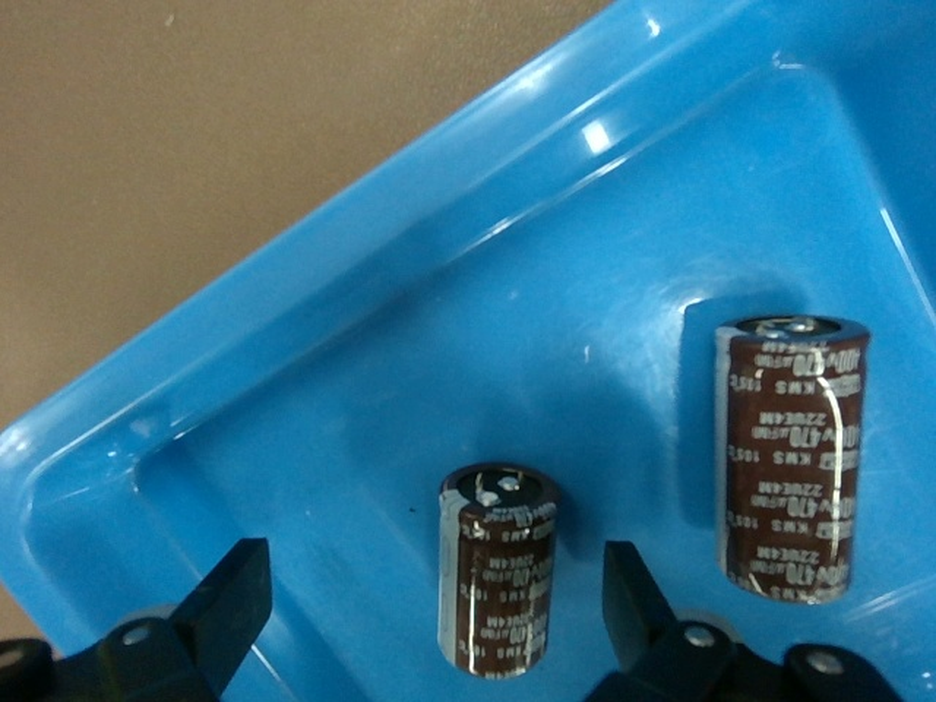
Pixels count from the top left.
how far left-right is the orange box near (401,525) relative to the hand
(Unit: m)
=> orange box not found
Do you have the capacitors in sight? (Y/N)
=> Y
